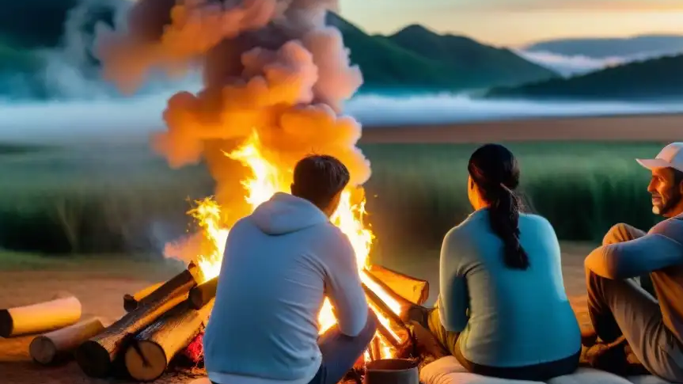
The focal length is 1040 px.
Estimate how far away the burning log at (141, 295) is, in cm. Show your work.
Edges: (123, 303), (164, 282)
True size ~ 35.3 cm
Size in the image = sqrt((164 - 123)**2 + (303 - 282)**2) = 46 px
Distance from the camera = focal length * true size / size in the image = 1040 * 35.3 / 46 = 798.1 cm
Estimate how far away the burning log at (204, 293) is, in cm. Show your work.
Edges: (188, 299), (217, 285)
True size ~ 23.0 cm
Size in the image = sqrt((217 - 188)**2 + (299 - 285)**2) = 32 px
Distance from the camera = focal length * true size / size in the image = 1040 * 23.0 / 32 = 747.5 cm
